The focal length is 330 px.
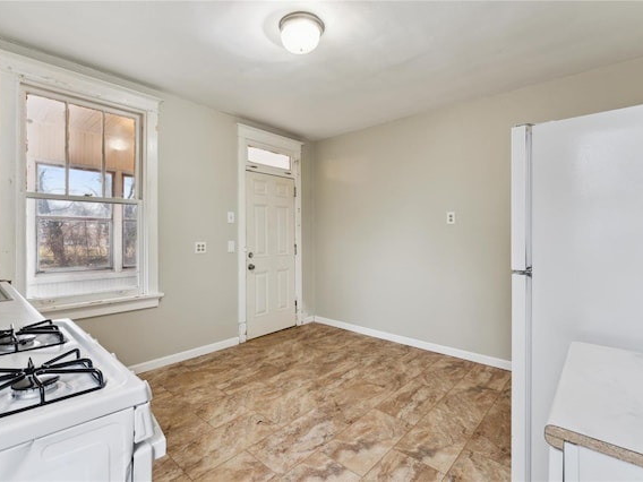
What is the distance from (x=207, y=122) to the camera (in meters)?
3.34

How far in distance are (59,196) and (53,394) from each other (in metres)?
2.36

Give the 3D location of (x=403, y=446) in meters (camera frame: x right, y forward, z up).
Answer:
(0.48, 1.94, -1.20)

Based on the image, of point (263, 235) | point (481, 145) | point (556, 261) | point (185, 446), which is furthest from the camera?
point (263, 235)

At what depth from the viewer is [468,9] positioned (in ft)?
6.42

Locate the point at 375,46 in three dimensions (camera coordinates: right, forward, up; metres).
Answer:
(0.37, 2.31, 1.36)

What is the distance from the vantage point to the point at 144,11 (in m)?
1.91

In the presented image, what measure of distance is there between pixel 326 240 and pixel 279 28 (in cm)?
282

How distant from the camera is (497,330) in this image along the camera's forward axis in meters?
3.15

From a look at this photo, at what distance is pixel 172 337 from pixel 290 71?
2.62m

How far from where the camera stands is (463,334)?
3360 millimetres

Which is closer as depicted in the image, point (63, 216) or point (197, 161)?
point (63, 216)

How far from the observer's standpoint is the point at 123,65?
2.50 m

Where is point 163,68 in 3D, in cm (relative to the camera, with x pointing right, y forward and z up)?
(-126, 256, 138)

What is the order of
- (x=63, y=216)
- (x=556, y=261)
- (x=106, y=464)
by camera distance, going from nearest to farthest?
(x=106, y=464) < (x=556, y=261) < (x=63, y=216)

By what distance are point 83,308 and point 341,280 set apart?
2.84 m

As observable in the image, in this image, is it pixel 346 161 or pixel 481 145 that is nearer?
pixel 481 145

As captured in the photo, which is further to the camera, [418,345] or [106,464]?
[418,345]

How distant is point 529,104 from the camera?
298cm

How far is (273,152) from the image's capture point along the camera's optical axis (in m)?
4.12

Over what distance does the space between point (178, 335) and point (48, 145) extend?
1921 millimetres

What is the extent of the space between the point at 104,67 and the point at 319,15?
1810 mm

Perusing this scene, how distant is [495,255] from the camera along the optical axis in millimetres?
3143
